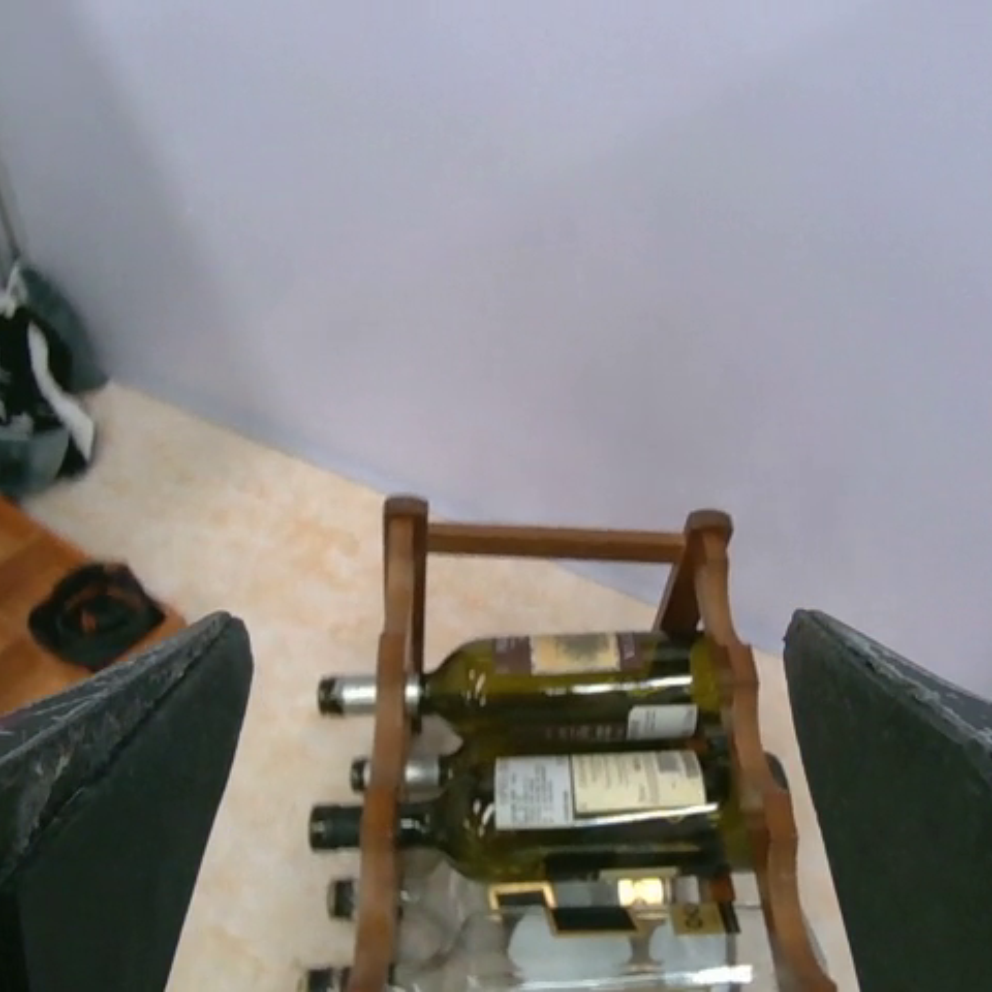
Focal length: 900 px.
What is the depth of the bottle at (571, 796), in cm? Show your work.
Physical span ≈ 7.0 cm
Edges: (571, 754), (572, 876)
Span in pixels = sqrt((572 - 571)^2 + (876 - 754)^2) = 122 px
Depth = focal length * physical span / span in pixels = 900 * 7.0 / 122 = 51.6 cm
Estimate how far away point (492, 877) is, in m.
0.527
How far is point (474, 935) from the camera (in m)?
0.491
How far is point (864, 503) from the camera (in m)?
0.752
